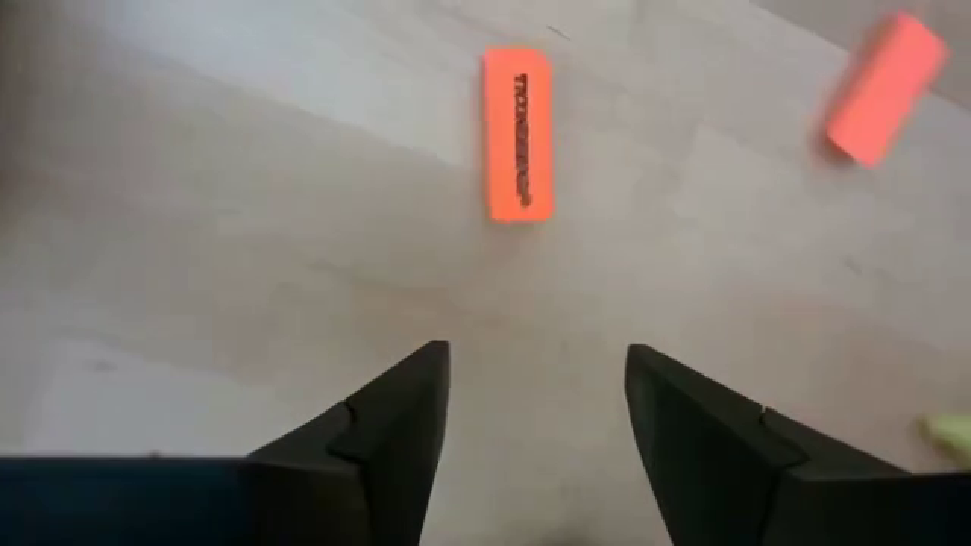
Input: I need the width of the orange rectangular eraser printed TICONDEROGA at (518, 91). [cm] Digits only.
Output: 2.2
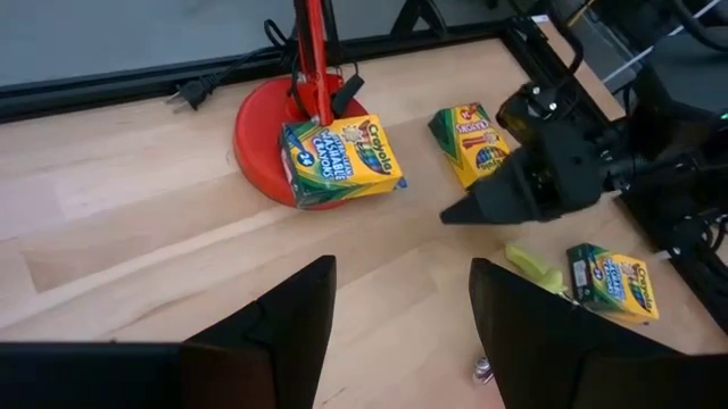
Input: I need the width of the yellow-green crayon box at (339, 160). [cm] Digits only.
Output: 10.2
